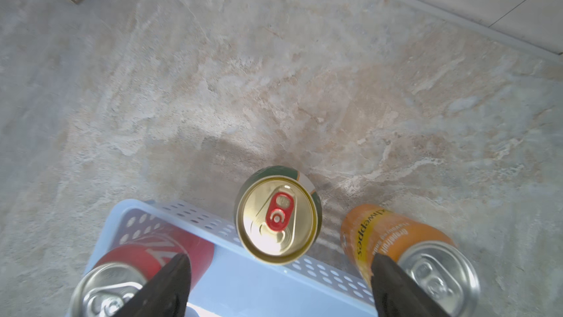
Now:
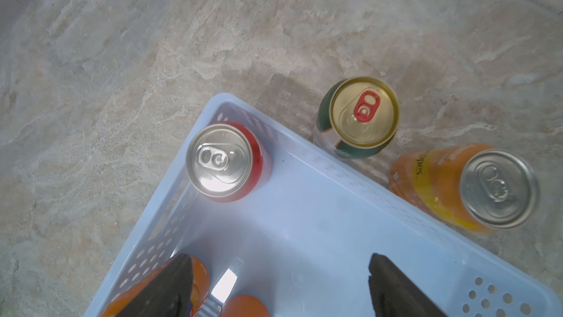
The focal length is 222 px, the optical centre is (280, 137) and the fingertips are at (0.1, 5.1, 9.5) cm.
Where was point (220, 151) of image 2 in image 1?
[113, 296]
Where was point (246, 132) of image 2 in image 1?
[144, 261]
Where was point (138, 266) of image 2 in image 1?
out of view
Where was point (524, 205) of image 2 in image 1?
[463, 299]
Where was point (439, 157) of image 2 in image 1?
[375, 244]
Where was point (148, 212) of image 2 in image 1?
out of view
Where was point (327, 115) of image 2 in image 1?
[239, 223]
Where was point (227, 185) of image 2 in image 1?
out of view
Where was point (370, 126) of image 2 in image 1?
[288, 233]
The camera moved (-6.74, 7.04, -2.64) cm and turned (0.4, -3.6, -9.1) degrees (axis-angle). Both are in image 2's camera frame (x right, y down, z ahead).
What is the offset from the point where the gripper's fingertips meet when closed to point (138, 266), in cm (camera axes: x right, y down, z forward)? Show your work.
In image 1: out of view, so can't triangulate
Estimated depth ~ 22.5 cm
Right of the camera ~ -14.4 cm
Down from the camera ~ 12.1 cm
Offset = (right, down, depth) - fingertips = (-14.4, 12.1, 22.5) - (0.1, 5.1, 9.5) = (-14.5, 7.0, 13.0) cm
Between the fingers? no
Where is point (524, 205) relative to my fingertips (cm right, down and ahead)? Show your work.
In image 1: (463, 299)
Lens distortion: small
With the camera's turn undone = (463, 299) rotated by (-0.4, 3.6, 9.1) degrees = (458, 340)
Disparity in y = 340 - 205 = 135 px
Pixels from centre = 340 - 137 = 203 px
Depth = (focal length * move down - pixels from centre * move ahead) / disparity = (222 * 7.04 - 203 * (-2.64)) / 135 = (1562.88 - (-535.92)) / 135 = 2098.8 / 135 = 15.5 cm
Right of the camera ~ 17.2 cm
Down from the camera ~ 4.4 cm
Offset = (right, down, depth) - fingertips = (17.2, 4.4, 15.5) - (0.1, 5.1, 9.5) = (17.1, -0.7, 6.0) cm
Between the fingers? no
